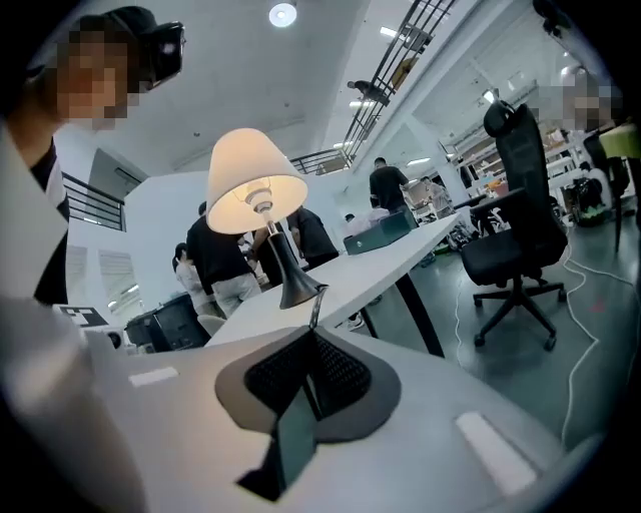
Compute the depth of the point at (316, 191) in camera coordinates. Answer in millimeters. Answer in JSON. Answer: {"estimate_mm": 2605}
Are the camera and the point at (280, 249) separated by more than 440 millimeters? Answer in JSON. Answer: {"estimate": false}
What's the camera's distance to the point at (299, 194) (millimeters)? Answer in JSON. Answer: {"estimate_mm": 325}
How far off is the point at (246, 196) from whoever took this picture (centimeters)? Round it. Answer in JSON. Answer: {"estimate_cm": 29}
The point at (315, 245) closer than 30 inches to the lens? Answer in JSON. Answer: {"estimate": false}
